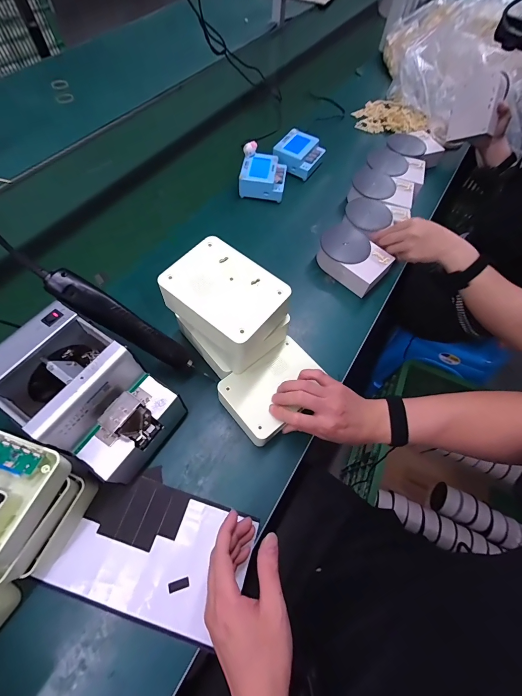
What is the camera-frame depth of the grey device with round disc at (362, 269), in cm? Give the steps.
Edge pixels: (322, 235), (379, 281)
True size parallel to the image plane ≈ 14.5 cm
Size in the image = √((379 − 322)² + (281 − 235)²) = 73 px
Focal length ≈ 300 px
Distance from the camera = focal length × true size ÷ size in the image = 300 × 14.5 ÷ 73 = 59.6 cm
